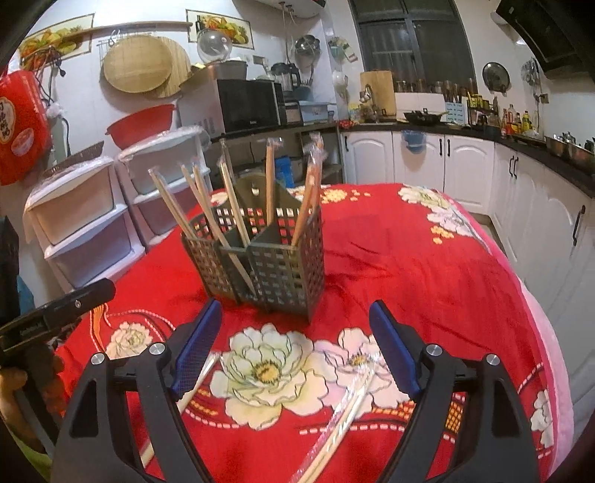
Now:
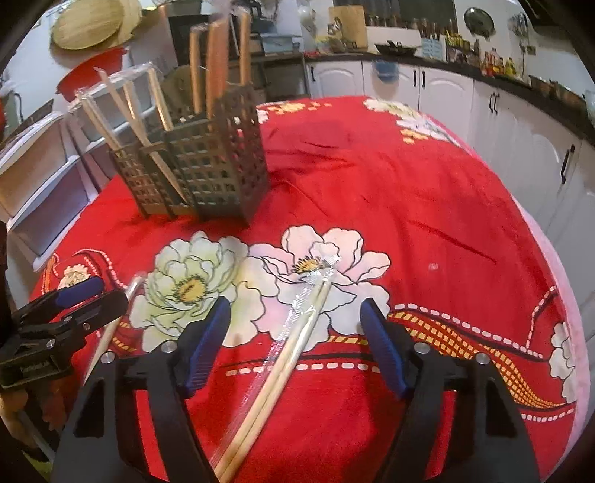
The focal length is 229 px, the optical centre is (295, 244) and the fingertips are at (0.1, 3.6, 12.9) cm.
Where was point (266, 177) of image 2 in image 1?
[323, 281]
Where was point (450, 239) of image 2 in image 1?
[462, 337]
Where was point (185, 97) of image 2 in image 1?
[257, 203]
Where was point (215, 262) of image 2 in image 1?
[285, 352]
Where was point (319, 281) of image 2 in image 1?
[366, 371]
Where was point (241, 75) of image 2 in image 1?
[313, 202]
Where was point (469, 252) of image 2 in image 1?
[476, 346]
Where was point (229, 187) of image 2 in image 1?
[299, 294]
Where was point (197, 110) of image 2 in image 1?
[269, 219]
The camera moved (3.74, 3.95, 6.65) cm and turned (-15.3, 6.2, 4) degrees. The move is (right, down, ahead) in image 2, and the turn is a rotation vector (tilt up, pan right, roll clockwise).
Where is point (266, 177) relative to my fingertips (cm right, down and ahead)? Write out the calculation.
Match in image 1: (323, 281)
Lens distortion: too large to triangulate
Estimated depth ≈ 24.2 cm
Right of the camera ≈ -3.2 cm
Down from the camera ≈ -7.4 cm
From the fingertips = (right, down, depth) − fingertips = (-3.2, -7.4, 24.2) − (0.1, 3.6, 12.9) = (-3.3, -11.0, 11.3) cm
Between the fingers? no
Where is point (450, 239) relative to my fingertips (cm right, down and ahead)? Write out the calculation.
Match in image 1: (462, 337)
Lens distortion: too large to triangulate
Estimated depth ≈ 15.7 cm
Right of the camera ≈ 12.8 cm
Down from the camera ≈ -0.4 cm
From the fingertips = (right, down, depth) − fingertips = (12.8, -0.4, 15.7) − (0.1, 3.6, 12.9) = (12.7, -4.0, 2.8) cm
Between the fingers? no
